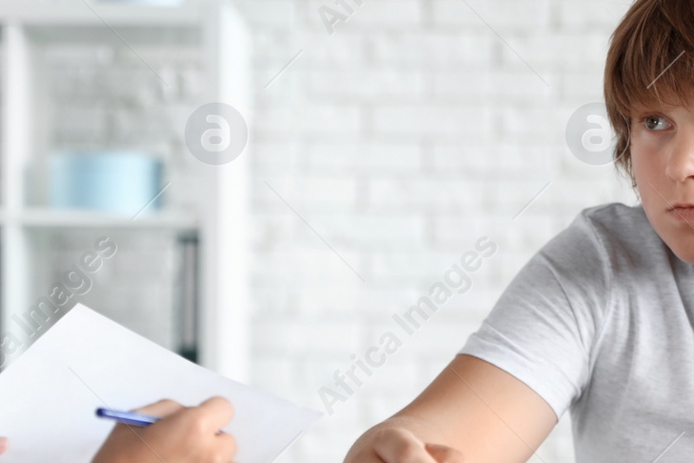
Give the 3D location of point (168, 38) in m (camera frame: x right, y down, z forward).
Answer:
(-0.39, -0.42, 2.68)

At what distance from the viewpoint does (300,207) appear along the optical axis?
274cm

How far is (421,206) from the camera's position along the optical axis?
2.72 metres

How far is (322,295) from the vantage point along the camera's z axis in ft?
8.92

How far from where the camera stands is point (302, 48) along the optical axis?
109 inches

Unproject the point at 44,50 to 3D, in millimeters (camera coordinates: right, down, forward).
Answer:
(-671, -398, 2756)

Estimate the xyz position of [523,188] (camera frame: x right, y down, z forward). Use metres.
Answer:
(0.39, -0.10, 2.68)

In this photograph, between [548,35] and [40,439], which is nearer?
[40,439]

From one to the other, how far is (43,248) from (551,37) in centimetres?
121

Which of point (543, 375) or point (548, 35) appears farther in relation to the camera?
point (548, 35)

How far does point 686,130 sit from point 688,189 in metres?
0.06

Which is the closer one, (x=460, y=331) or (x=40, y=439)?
(x=40, y=439)

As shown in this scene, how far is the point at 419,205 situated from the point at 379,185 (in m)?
0.10

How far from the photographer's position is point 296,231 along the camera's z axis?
108 inches

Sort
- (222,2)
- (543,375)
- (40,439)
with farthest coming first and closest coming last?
(222,2), (543,375), (40,439)

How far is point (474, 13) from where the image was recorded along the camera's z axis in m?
2.72

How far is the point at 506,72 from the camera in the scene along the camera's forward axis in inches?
107

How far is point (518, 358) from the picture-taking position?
1.29 metres

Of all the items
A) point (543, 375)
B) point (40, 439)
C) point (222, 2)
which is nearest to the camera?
point (40, 439)

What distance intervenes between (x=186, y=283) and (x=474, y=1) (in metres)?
0.90

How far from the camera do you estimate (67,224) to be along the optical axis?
2.48 meters

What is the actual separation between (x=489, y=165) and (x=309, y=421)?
1.90 meters

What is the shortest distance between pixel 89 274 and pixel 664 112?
1.77 metres
